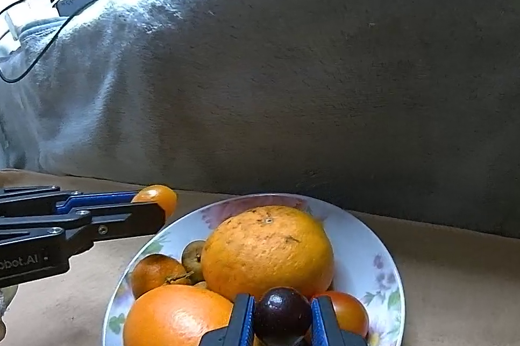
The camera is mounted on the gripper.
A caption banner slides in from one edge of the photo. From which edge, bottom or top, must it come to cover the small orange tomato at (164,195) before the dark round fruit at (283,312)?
top

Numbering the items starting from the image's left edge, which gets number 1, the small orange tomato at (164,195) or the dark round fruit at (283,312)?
the small orange tomato

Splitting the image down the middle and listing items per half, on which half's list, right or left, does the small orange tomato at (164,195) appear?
left

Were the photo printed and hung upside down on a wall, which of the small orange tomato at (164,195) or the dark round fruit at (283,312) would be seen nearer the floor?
the small orange tomato

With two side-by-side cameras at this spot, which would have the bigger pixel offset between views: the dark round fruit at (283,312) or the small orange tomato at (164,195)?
the dark round fruit

